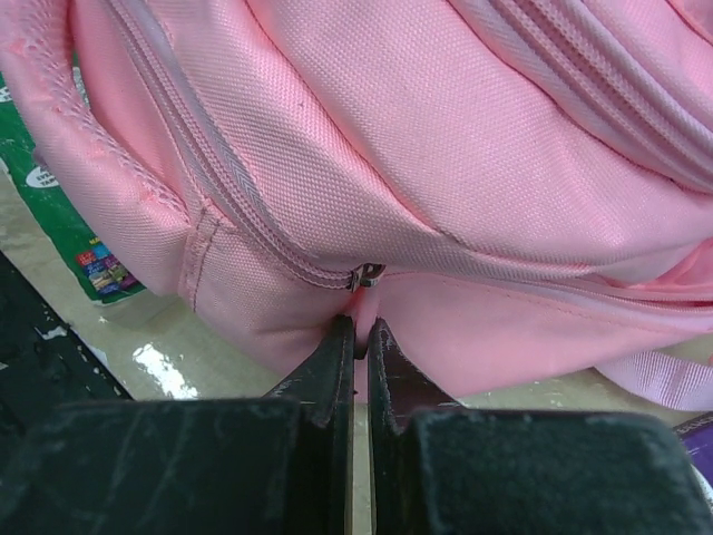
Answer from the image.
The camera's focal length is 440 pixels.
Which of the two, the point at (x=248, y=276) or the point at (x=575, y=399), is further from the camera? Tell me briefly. Farther: the point at (x=575, y=399)
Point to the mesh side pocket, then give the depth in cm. I can't answer that: there isn't a mesh side pocket in the photo.
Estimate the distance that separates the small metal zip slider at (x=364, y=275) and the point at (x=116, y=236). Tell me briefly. Around 7.5cm, point to point.
